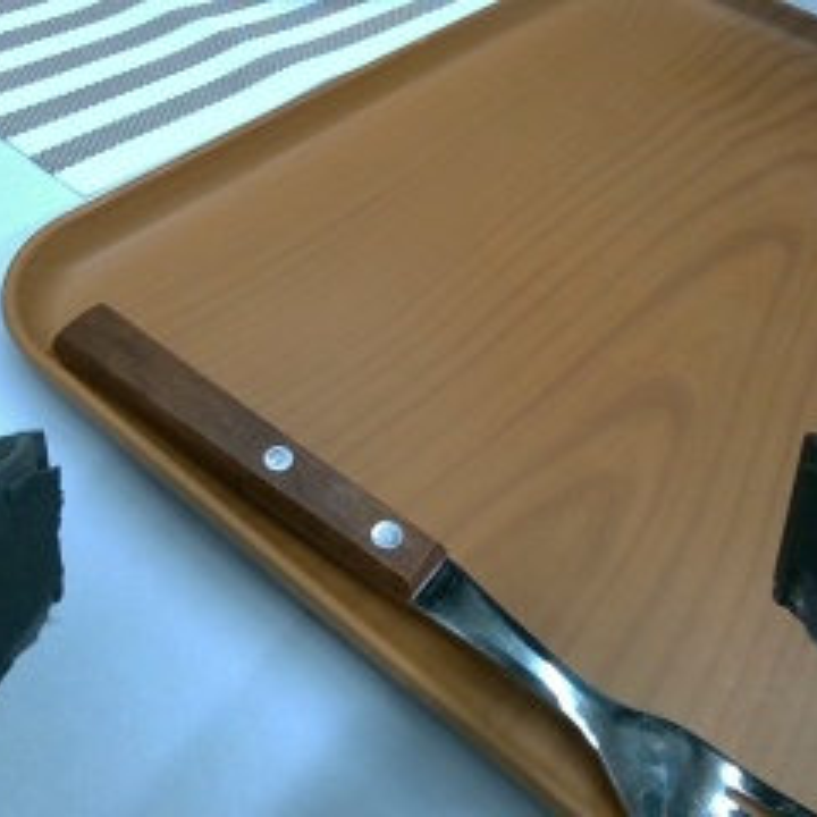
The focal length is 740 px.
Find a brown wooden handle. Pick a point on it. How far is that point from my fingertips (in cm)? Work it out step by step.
Where the fingertips would meet: pixel (413, 457), depth ~ 11.4 cm
Brown wooden handle: pixel (124, 365), depth ~ 16.2 cm
Ahead = object depth - fingertip depth = 16.2 - 11.4 = 4.8 cm
Right of the fingertips ~ -5.9 cm
Down from the fingertips ~ -1.7 cm
Straight-line distance = sqrt(ahead**2 + right**2 + down**2) = sqrt(4.8**2 + (-5.9)**2 + (-1.7)**2) = 7.8 cm
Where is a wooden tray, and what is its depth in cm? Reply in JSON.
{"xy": [648, 236], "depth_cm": 23.5}
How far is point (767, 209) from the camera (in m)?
0.255
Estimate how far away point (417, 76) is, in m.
0.273
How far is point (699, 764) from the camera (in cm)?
13.2
